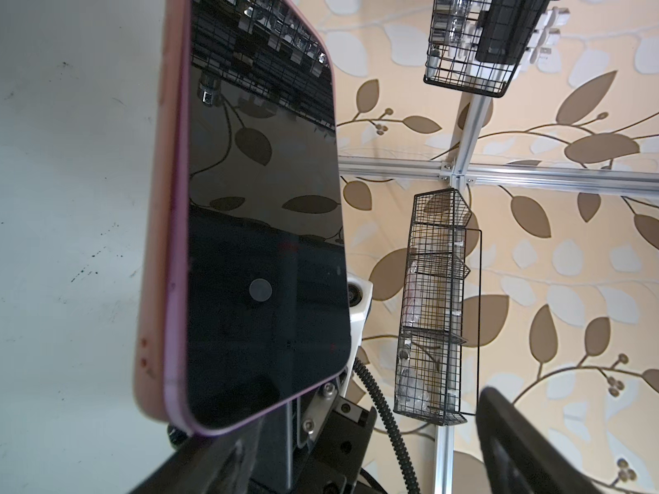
<question>Aligning with the pink case at (x=175, y=393). Lateral correction? Vertical correction in cm?</question>
<answer>left 4.4, up 3.2</answer>
<question>I want to know how far the pink case at (x=175, y=393) is from the camera. Report lengths in cm.</question>
<answer>6.3</answer>
